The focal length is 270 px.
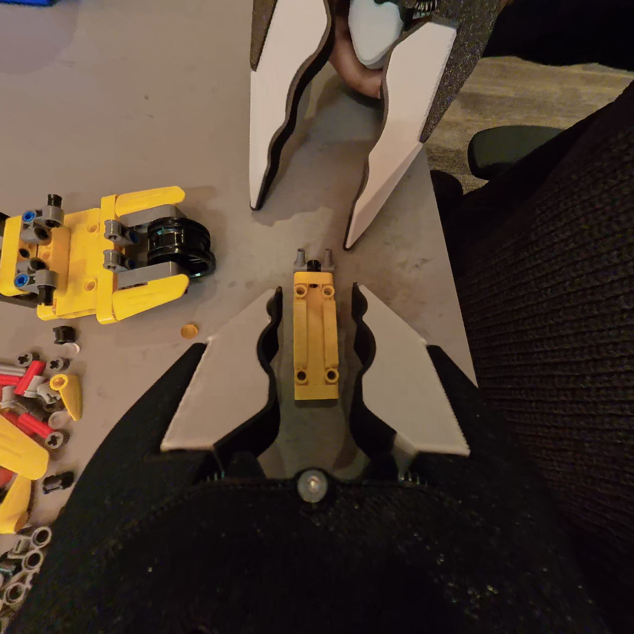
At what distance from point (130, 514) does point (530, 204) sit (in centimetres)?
21.4

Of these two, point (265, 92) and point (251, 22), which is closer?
point (265, 92)

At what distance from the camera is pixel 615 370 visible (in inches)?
4.24

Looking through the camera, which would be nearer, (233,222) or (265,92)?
(265,92)

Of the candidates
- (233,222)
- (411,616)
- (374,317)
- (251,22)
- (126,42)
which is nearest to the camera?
(411,616)

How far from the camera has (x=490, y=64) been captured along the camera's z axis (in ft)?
4.73

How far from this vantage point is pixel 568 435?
0.12m

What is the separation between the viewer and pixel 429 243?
183mm

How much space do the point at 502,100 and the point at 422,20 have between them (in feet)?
6.06

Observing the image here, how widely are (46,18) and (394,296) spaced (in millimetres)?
316

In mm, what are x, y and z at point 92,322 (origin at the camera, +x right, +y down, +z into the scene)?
(-119, 3, 141)

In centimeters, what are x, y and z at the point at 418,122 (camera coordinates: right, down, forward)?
(4.8, -9.3, 12.6)

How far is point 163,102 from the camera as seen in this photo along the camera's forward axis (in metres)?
0.18

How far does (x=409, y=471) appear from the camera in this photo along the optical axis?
65mm

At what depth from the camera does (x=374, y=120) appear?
8.11 inches

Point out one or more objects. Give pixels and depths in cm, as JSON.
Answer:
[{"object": "small orange stud", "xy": [189, 330], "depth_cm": 14.5}, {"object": "black wheel", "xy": [177, 242], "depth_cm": 13.1}, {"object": "grey pin connector", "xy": [314, 262], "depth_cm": 16.0}]

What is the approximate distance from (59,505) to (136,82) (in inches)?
10.14

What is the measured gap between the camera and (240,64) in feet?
0.67
